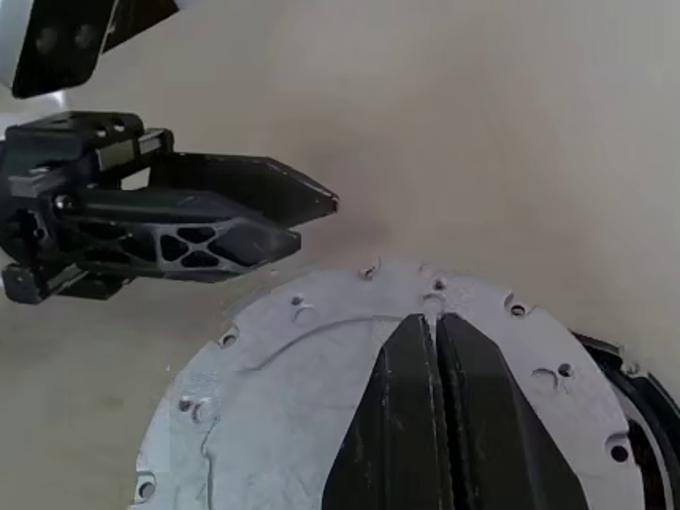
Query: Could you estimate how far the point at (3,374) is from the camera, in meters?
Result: roughly 0.257 m
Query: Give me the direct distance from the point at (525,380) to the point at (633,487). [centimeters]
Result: roughly 2.2 cm
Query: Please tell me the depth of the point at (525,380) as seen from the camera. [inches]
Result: roughly 4.1 in
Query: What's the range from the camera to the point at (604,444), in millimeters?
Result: roughly 93 mm
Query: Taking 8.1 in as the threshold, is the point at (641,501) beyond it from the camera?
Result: no
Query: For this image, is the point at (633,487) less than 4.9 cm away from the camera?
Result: no
